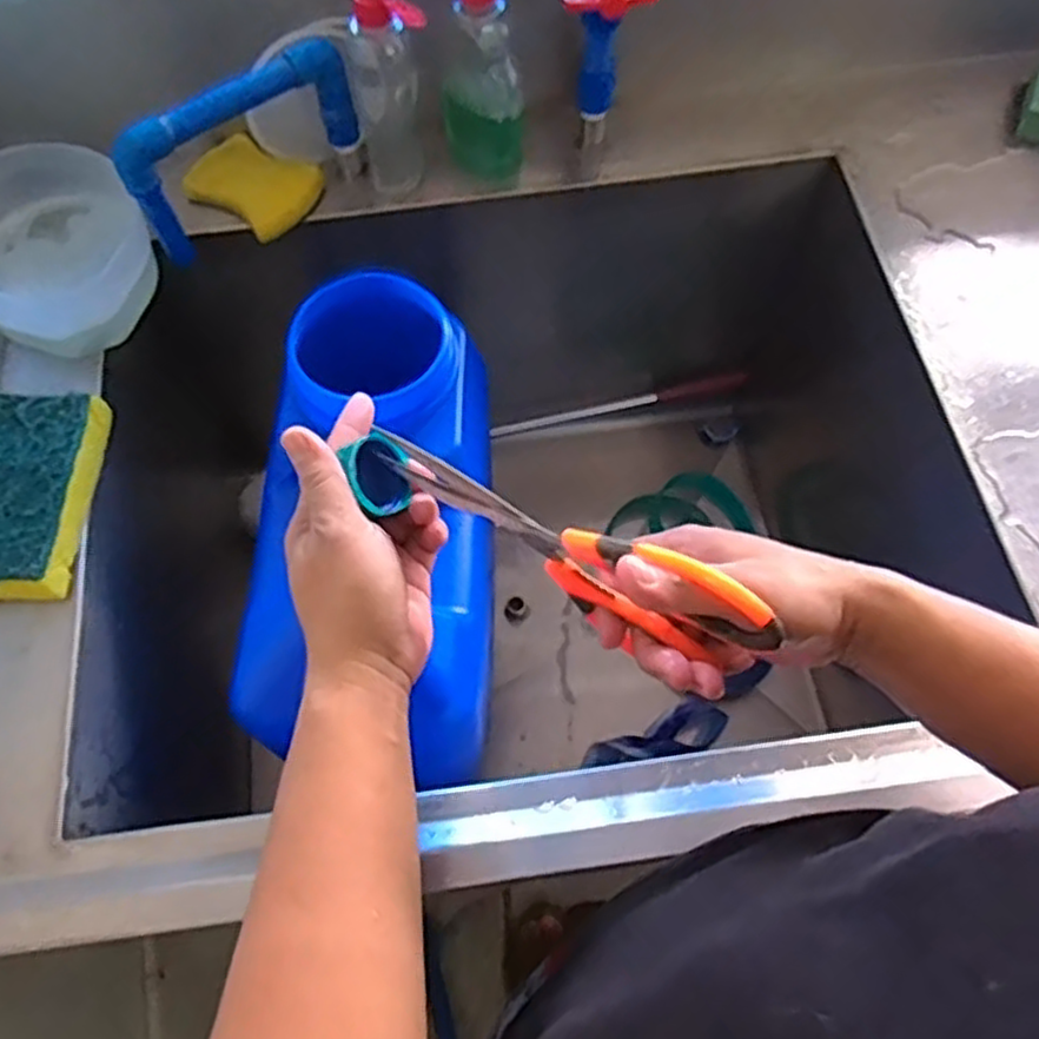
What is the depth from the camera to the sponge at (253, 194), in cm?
67.5
